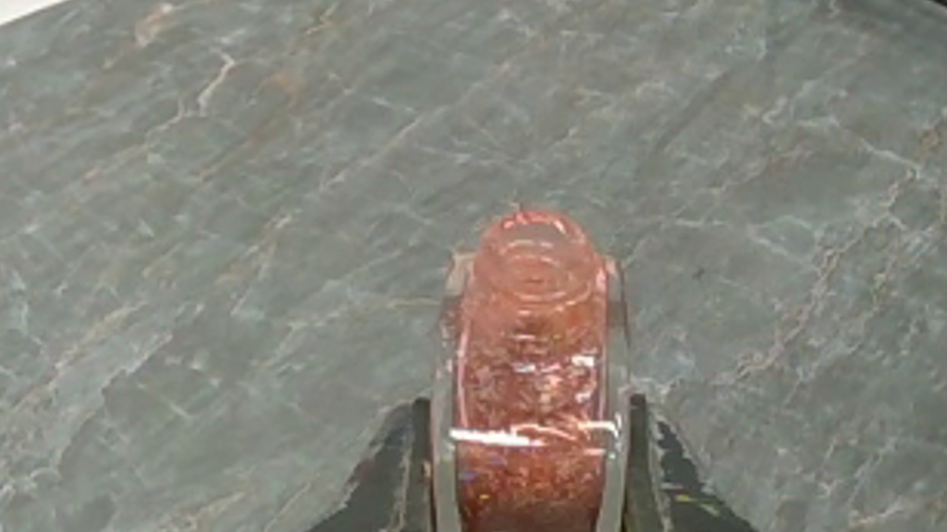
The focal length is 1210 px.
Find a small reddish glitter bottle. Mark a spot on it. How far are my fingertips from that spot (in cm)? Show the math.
Where the fingertips would meet: pixel (544, 433), depth ≈ 14.9 cm
Small reddish glitter bottle: pixel (530, 416), depth ≈ 12.1 cm
Ahead = object depth - fingertip depth = 12.1 - 14.9 = -2.8 cm
Right of the fingertips ≈ -0.1 cm
Down from the fingertips ≈ -0.5 cm
Distance = √(ahead² + right² + down²) = √((-2.8)² + (-0.1)² + (-0.5)²) = 2.8 cm
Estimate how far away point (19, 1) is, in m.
0.577
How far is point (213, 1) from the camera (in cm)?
56.6
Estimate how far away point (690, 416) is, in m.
0.365
